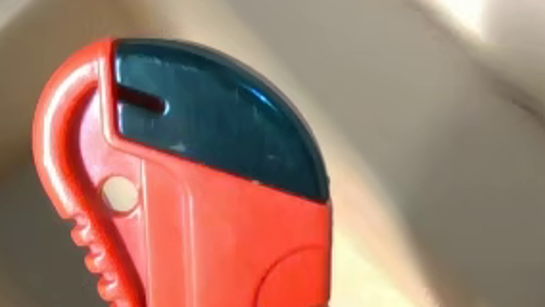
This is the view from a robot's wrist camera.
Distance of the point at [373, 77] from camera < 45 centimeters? yes
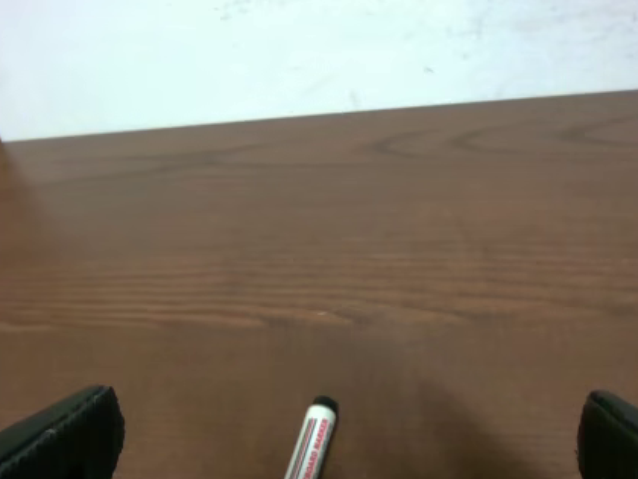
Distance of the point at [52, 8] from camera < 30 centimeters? no
